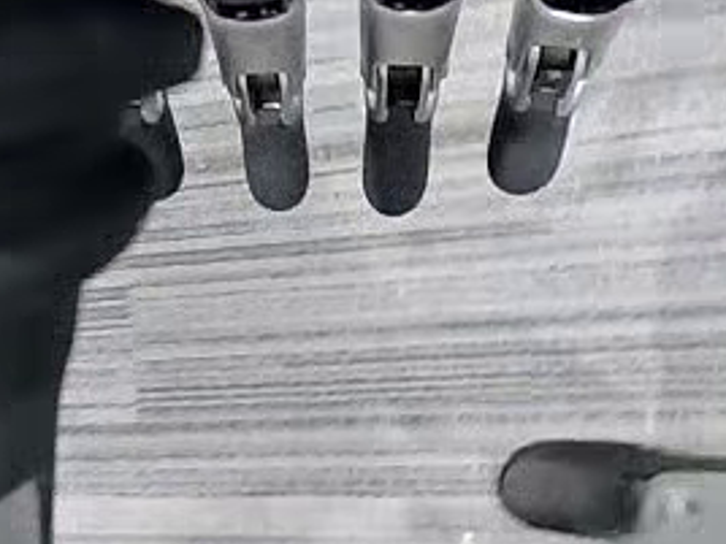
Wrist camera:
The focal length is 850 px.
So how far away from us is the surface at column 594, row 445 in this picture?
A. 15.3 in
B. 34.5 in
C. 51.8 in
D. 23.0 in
D
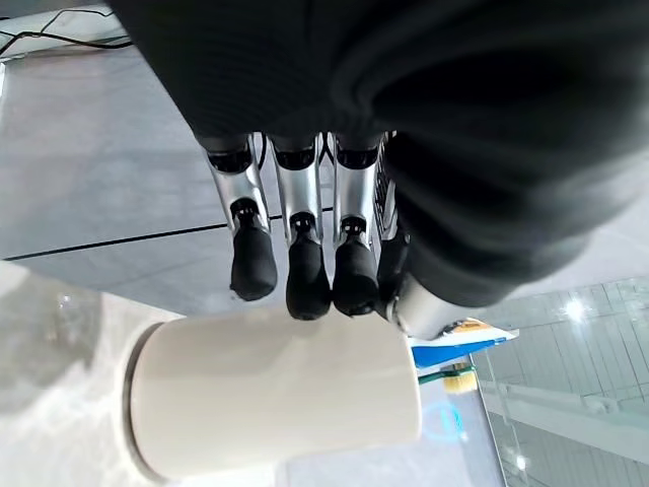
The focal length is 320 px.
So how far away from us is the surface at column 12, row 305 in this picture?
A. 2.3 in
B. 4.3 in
B
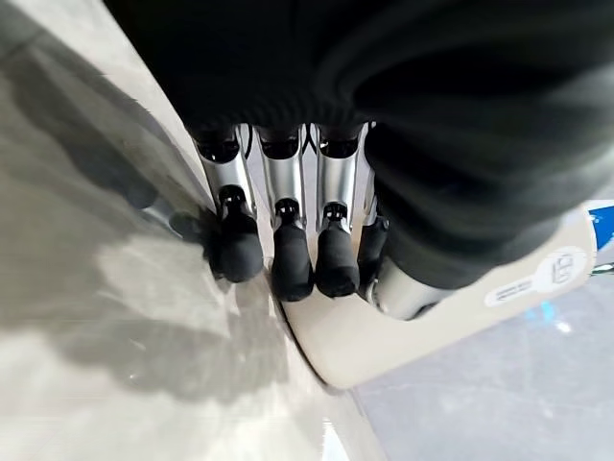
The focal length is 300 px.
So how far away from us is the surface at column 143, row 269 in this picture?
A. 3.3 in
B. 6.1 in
A
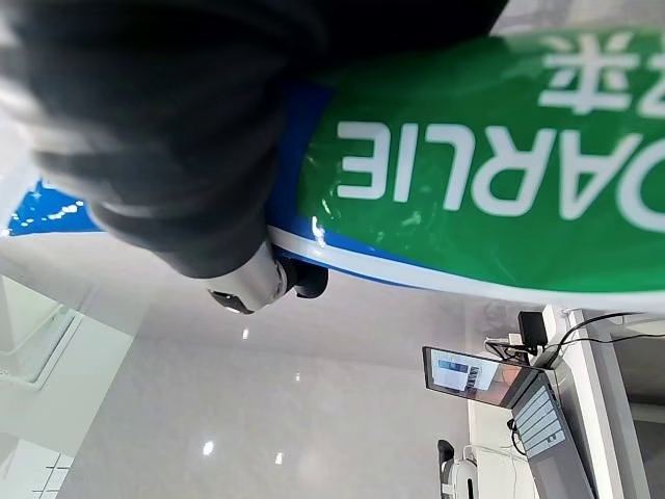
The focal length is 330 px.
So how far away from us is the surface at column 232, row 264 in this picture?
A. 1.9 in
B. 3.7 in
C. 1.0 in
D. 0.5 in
B
